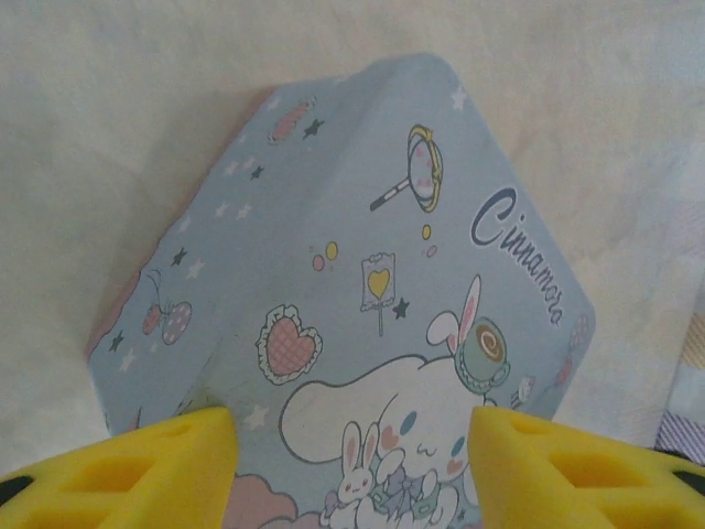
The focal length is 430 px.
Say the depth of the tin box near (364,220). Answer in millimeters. 103 millimeters.
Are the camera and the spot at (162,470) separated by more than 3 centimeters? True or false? True.
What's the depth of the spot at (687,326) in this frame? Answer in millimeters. 635 millimeters.
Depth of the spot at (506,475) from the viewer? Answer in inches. 2.9 inches.
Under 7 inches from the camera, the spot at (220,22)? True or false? True.
